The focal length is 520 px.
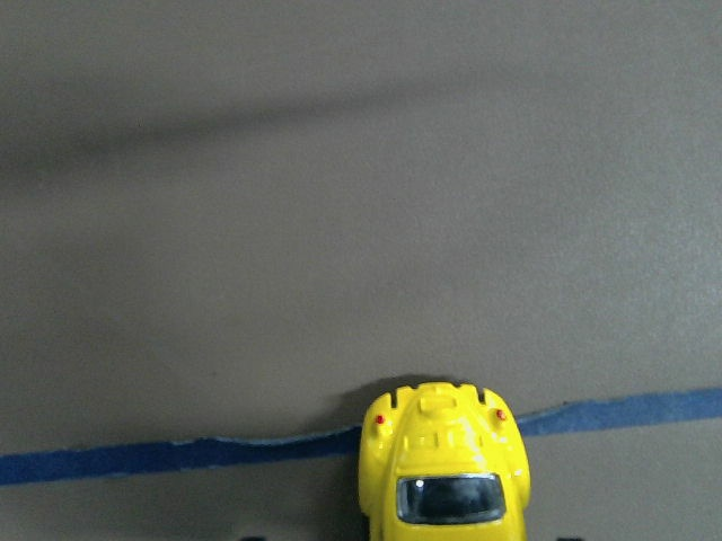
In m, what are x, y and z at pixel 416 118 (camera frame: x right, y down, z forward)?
(0.016, -0.043, 0.151)

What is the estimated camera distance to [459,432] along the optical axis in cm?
13.5

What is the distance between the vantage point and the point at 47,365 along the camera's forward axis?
16.2 centimetres

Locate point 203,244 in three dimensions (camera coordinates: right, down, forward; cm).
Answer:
(-4.8, -0.7, 15.7)

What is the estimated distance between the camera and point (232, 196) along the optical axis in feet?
0.51

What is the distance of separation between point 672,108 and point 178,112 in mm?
142

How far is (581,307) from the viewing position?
155 mm

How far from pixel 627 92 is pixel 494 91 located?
3.8 cm

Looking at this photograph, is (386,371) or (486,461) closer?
(486,461)

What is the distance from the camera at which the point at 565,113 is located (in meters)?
0.15

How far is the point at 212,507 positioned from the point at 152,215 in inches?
3.67

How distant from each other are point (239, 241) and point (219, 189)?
16 millimetres

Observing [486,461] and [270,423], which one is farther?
[270,423]

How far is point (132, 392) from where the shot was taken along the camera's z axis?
16.2 cm

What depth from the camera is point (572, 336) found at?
156mm

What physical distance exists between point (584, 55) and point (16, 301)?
0.18m

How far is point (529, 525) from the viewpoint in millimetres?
162

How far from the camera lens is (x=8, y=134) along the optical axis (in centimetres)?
15.5

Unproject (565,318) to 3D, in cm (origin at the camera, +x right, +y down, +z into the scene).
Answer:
(6.0, 1.5, 15.5)

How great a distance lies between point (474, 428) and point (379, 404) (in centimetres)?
2.7
